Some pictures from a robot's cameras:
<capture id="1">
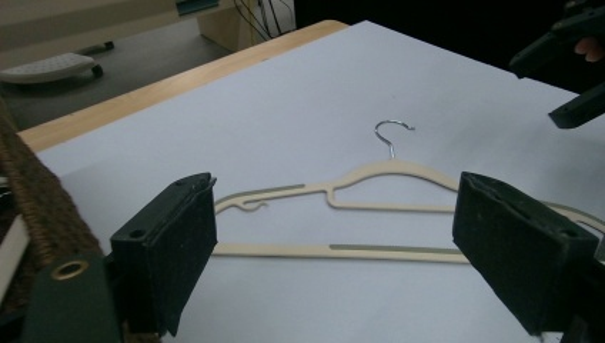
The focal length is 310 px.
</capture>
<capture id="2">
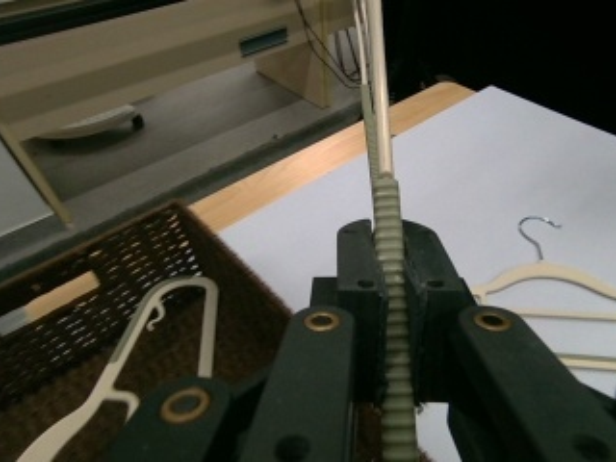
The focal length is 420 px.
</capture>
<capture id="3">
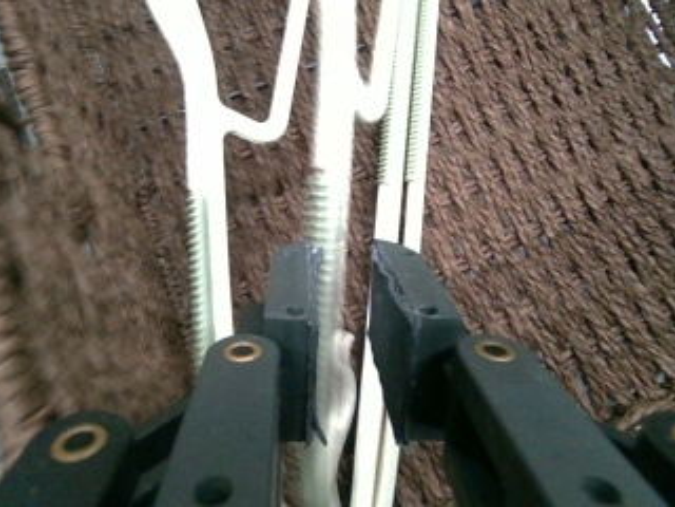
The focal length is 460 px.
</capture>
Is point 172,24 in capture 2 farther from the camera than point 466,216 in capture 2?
yes
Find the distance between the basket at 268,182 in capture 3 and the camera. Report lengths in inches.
7.6 in
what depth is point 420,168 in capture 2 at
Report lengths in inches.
23.4 in
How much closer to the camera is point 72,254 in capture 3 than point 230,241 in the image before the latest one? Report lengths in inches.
16.4 in
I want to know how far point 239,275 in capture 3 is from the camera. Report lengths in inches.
7.4 in
